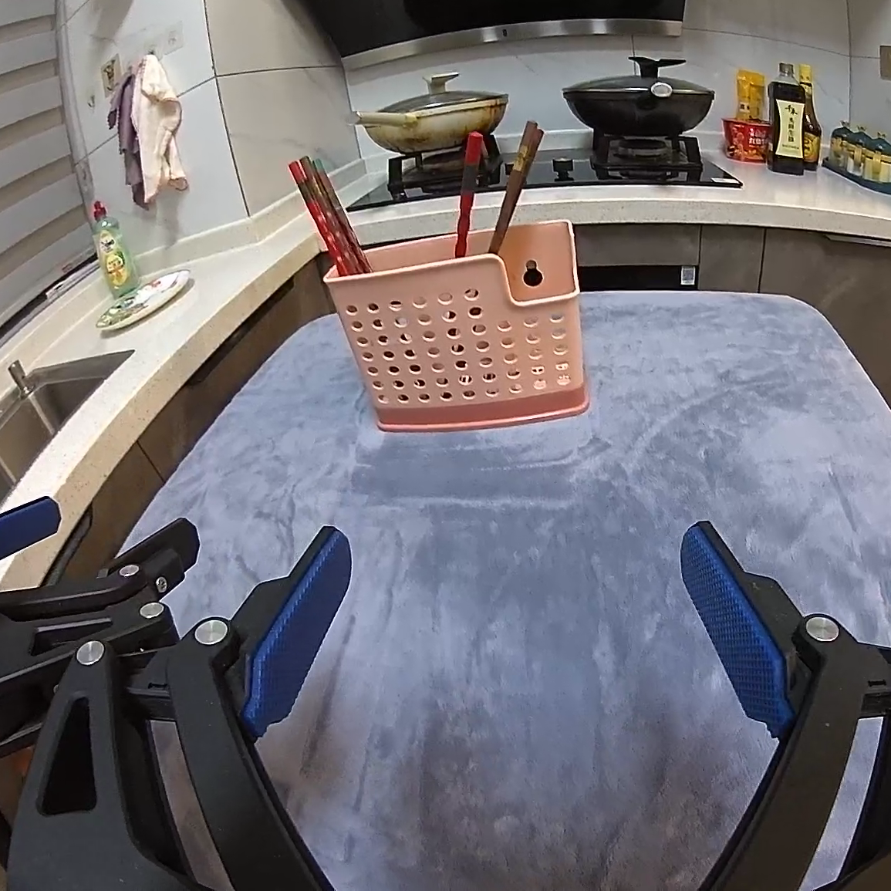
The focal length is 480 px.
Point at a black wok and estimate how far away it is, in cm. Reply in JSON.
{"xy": [649, 106], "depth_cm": 73.6}
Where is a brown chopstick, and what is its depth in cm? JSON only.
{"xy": [533, 133], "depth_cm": 29.7}
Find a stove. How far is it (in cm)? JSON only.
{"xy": [614, 161], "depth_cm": 87.8}
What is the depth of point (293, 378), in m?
0.51
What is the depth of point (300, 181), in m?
0.32
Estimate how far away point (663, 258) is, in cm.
75.8
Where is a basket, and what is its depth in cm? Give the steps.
Location: (477, 339)
Endpoints: (351, 347), (579, 315)
Size in the image = sqrt((579 - 351)^2 + (347 - 315)^2) = 230 px
True size ≈ 17.8 cm
Depth = focal length * true size / size in the image = 480 * 17.8 / 230 = 37.1 cm
